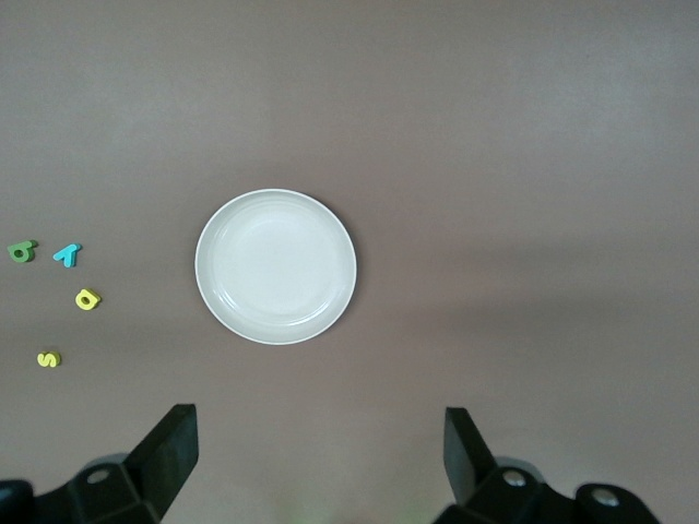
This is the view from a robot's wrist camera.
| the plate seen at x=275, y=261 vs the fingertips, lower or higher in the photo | higher |
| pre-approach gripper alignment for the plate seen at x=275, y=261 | left 8.3 centimetres; up 1.9 centimetres |
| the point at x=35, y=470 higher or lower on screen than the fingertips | lower |
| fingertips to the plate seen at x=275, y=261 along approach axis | 38.0 centimetres |
